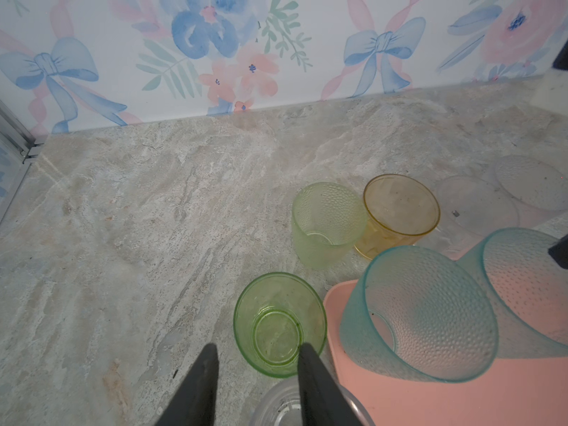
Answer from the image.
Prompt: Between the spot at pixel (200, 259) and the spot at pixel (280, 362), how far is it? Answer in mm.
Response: I get 145 millimeters.

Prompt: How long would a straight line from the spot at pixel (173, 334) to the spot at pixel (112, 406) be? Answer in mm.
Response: approx 76 millimeters

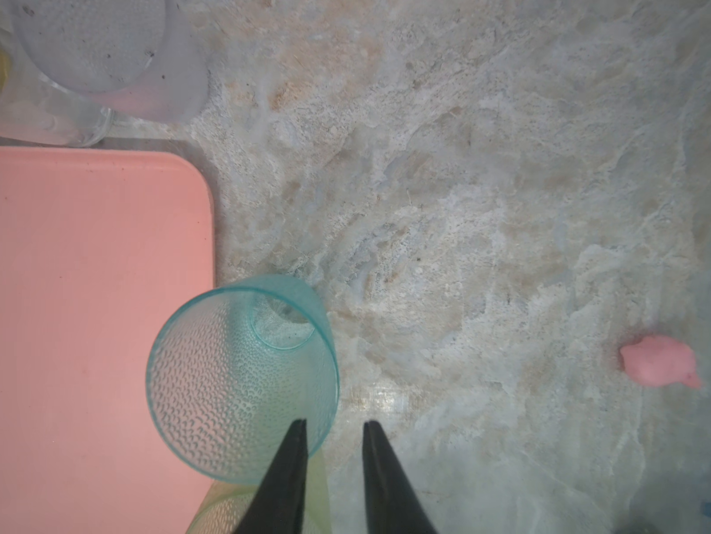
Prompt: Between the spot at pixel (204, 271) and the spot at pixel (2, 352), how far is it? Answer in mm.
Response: I get 168 millimeters.

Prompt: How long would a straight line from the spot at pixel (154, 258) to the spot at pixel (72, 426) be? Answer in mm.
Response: approx 146 millimeters

